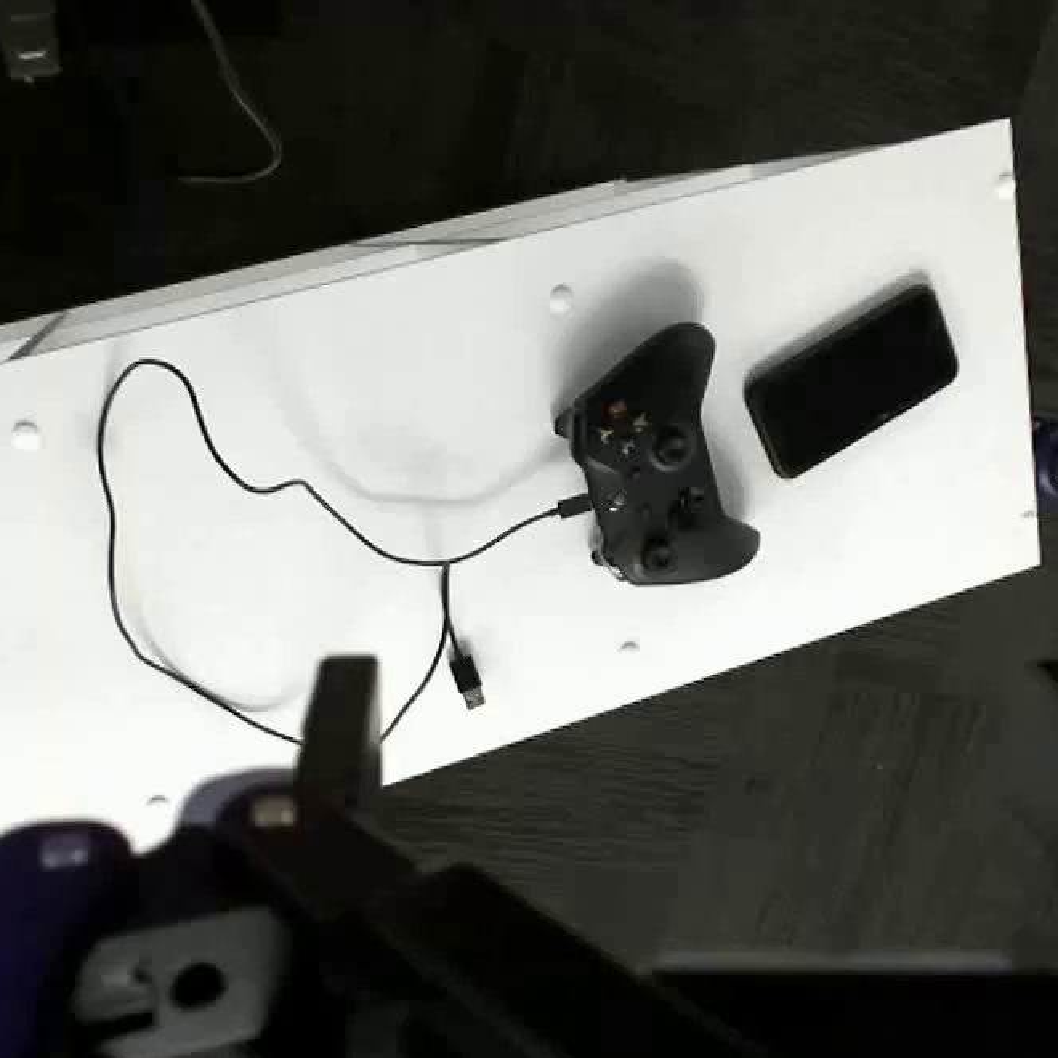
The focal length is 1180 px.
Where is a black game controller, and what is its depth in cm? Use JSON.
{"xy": [669, 534], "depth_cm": 68.1}
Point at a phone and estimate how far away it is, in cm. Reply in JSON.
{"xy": [876, 366], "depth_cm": 73.6}
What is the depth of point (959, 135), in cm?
72.2
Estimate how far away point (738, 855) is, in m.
1.600
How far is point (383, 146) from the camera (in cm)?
123.1
